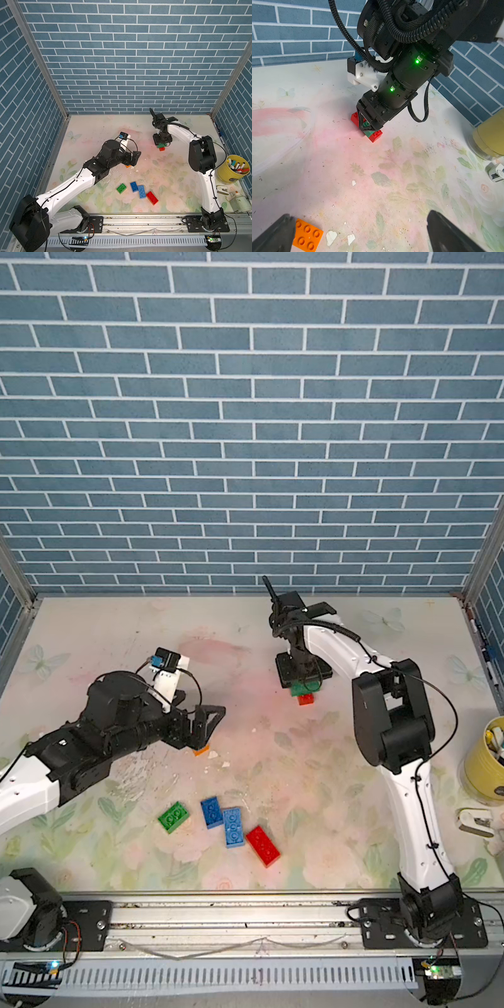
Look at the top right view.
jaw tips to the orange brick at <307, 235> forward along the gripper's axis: 7 centimeters.
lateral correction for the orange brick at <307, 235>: Left.
